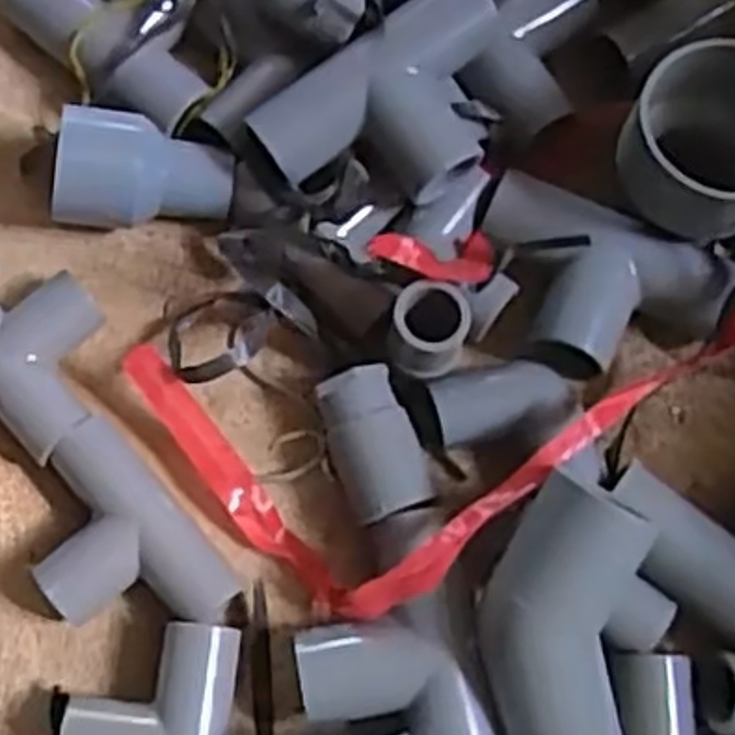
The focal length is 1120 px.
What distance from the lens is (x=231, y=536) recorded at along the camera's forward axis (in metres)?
0.437

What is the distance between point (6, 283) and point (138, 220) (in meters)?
0.064

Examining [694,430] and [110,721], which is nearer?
[110,721]

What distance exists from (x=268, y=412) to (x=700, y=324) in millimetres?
174

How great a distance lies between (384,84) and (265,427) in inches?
5.67

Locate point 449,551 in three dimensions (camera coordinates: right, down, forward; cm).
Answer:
(2.8, 6.4, 39.3)

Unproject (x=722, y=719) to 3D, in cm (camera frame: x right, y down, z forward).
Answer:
(12.5, 12.4, 40.7)

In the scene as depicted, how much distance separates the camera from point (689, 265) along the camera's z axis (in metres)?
0.446

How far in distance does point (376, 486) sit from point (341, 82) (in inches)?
6.15

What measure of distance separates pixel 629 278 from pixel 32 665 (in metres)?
0.278

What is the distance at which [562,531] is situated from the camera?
0.390m

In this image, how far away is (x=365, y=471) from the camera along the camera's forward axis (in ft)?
1.382

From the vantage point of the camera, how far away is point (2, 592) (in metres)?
0.432

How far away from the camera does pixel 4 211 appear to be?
0.474 metres

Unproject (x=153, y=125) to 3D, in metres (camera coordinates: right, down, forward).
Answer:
(-0.087, -0.099, 0.450)

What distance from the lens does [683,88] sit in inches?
17.44

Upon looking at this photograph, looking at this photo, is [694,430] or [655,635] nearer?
[655,635]

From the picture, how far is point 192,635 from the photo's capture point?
15.89 inches

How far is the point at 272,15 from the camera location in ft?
1.500

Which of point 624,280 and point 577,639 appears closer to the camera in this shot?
point 577,639

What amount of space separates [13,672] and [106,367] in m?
0.124
